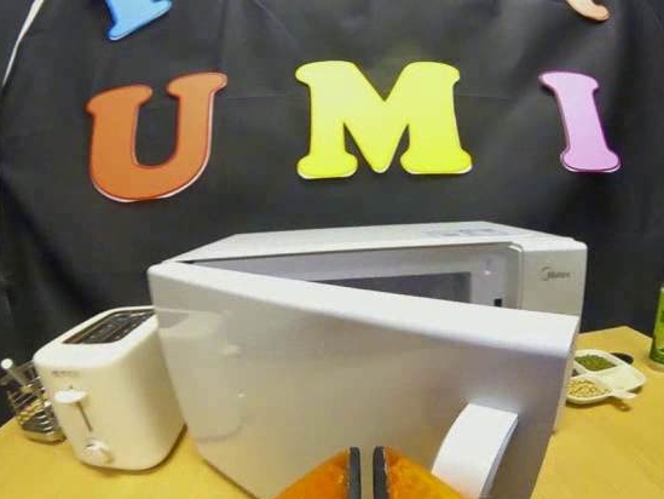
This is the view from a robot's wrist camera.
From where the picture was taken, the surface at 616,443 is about 274 mm away.
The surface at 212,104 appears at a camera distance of 687 mm.
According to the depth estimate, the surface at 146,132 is 677 mm from the camera.
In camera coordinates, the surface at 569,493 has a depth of 226 mm.
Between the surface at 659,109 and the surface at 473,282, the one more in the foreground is the surface at 473,282.
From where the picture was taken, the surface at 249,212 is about 705 mm away.
